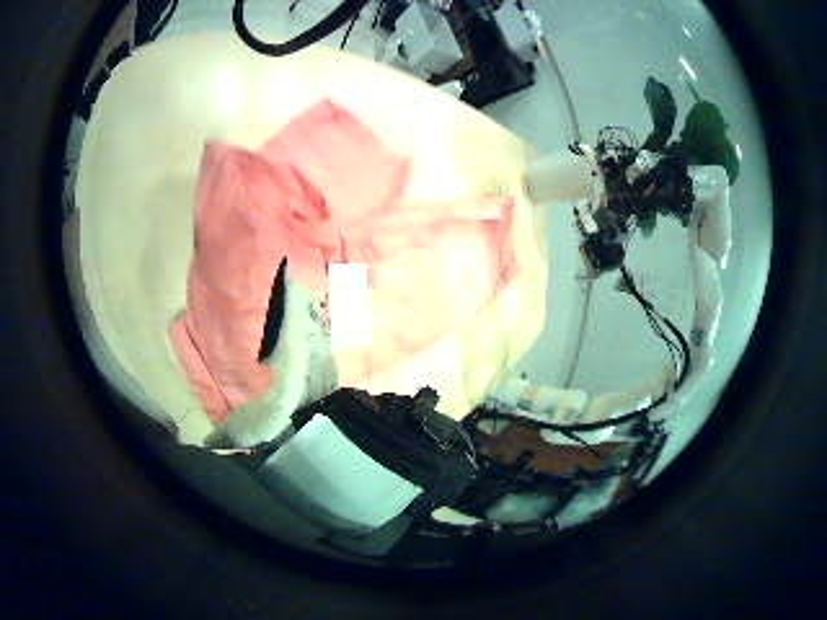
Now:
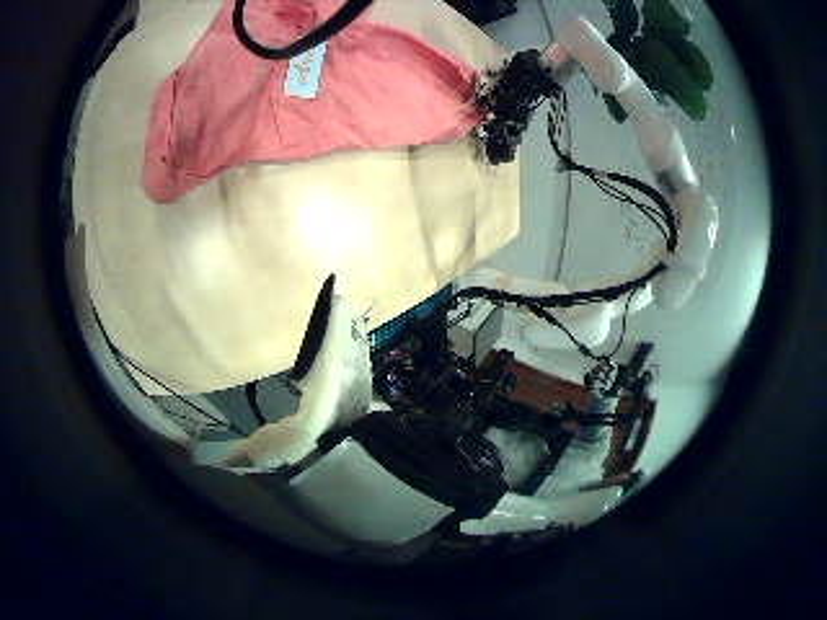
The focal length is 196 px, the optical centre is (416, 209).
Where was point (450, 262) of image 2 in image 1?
[486, 386]
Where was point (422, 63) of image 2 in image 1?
[467, 229]
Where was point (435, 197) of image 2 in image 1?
[475, 346]
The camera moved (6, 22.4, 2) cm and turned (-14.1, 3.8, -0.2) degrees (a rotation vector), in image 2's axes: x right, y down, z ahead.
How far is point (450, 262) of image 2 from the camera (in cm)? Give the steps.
Match in image 1: (486, 386)
Lens distortion: too large to triangulate
Estimated depth ≈ 46.6 cm
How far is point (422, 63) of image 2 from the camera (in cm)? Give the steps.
Match in image 1: (467, 229)
Lens distortion: too large to triangulate
Estimated depth ≈ 31.0 cm
